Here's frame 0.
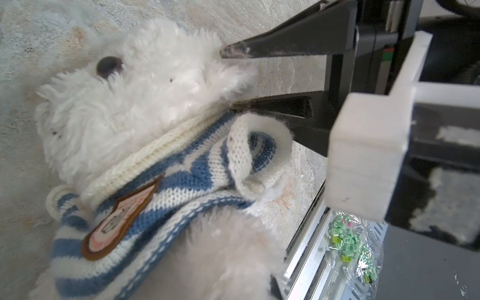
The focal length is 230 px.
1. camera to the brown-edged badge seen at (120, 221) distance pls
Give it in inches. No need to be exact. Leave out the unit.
4
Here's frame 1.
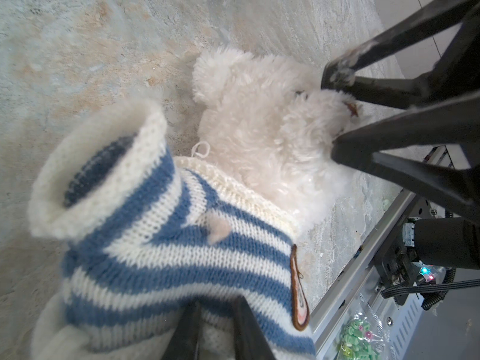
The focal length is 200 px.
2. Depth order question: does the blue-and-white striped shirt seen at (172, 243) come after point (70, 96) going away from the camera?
no
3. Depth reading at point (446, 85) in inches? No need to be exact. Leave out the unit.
5
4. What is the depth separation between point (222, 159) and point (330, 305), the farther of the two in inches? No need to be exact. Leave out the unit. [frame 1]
4
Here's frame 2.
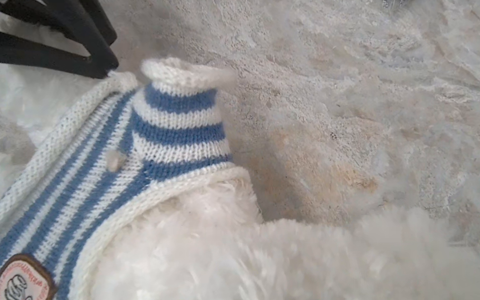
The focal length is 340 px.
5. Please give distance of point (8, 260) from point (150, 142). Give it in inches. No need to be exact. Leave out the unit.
3
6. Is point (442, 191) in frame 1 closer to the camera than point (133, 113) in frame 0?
yes
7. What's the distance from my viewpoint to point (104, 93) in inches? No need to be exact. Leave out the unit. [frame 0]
5
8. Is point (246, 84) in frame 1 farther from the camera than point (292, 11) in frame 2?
no
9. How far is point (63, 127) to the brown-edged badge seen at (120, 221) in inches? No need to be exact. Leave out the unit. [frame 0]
3
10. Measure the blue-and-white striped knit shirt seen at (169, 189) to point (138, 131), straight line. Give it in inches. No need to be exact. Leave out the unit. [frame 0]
2
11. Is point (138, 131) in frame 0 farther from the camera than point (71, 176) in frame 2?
no
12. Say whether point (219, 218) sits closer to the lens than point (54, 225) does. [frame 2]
yes
